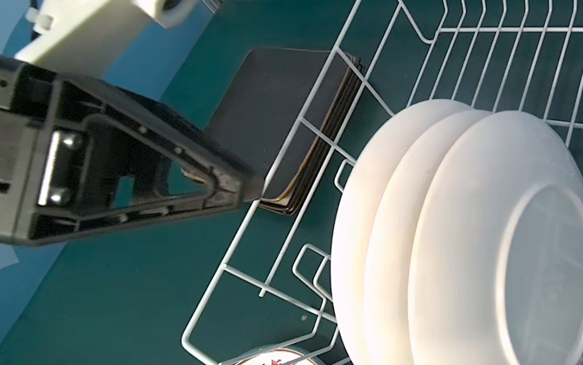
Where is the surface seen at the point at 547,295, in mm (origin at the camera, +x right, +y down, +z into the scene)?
(158, 66, 214)

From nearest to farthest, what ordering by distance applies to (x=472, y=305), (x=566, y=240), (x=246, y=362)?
(x=472, y=305), (x=566, y=240), (x=246, y=362)

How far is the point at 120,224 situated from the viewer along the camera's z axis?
24.6 centimetres

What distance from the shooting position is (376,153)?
0.224 metres

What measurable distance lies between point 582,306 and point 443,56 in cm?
31.6

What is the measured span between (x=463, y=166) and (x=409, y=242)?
0.050m

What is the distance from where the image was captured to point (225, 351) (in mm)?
469

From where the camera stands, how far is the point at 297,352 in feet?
1.261

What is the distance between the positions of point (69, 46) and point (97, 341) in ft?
1.554

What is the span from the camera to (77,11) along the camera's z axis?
0.227m

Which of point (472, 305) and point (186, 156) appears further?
point (186, 156)

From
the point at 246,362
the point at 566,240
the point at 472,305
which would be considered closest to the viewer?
the point at 472,305

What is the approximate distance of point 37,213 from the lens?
0.234 m

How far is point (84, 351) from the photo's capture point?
61.5 cm

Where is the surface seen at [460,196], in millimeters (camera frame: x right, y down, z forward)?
(91, 7, 198)

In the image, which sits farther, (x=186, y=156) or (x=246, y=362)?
(x=246, y=362)

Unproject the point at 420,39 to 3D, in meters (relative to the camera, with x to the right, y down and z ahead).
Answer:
(0.169, -0.174, 0.489)

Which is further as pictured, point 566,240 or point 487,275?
point 566,240

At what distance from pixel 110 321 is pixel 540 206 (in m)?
0.572

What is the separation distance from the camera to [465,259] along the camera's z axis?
194 millimetres

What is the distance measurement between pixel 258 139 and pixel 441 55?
251mm

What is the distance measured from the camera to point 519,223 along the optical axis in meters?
0.203

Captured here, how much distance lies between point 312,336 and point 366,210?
234 mm
